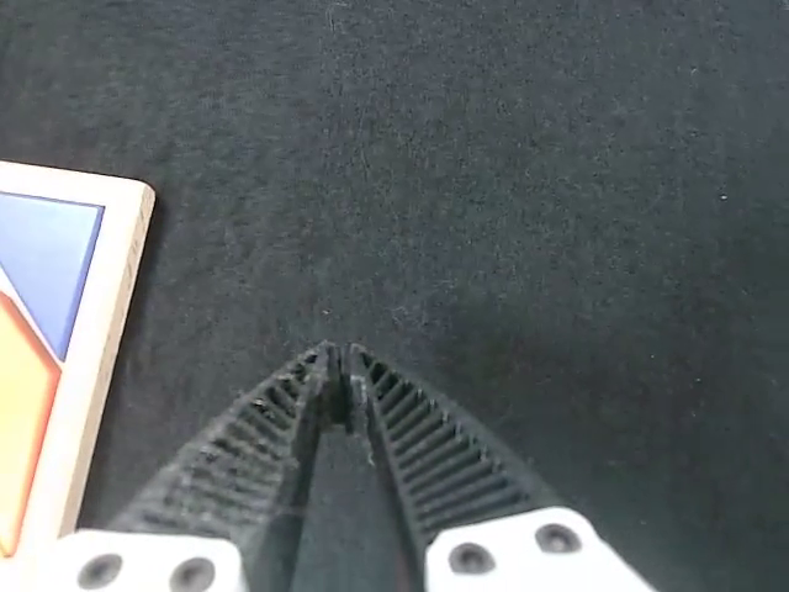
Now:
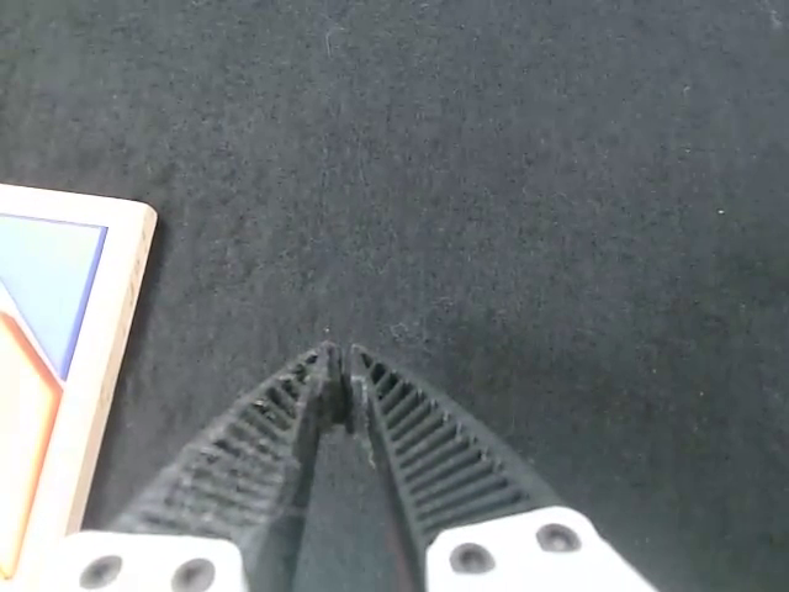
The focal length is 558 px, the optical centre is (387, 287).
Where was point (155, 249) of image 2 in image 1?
[154, 230]
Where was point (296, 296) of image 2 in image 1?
[296, 278]
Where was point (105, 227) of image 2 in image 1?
[102, 206]
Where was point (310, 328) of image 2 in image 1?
[309, 311]
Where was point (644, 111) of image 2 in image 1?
[650, 93]
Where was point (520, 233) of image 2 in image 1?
[523, 217]
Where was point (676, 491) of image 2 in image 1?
[672, 475]
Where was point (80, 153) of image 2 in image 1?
[77, 130]
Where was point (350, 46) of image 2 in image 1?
[352, 22]
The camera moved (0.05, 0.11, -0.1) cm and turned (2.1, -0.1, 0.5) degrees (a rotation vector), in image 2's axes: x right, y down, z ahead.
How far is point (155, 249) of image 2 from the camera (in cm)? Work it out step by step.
Match in image 1: (154, 230)
Lens distortion: small
With the camera's turn undone = (154, 230) rotated by (-2.1, 0.1, -0.5) degrees = (155, 253)
Parallax in y = 253 − 249 = 4 px, too small to triangulate
Depth by eye ≈ 17.9 cm
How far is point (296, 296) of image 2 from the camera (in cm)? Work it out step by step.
Match in image 1: (296, 278)
Lens distortion: small
With the camera's turn undone = (296, 278) rotated by (-2.1, 0.1, -0.5) degrees = (297, 299)
Parallax in y = 299 − 296 = 3 px, too small to triangulate
Depth by eye ≈ 17.6 cm
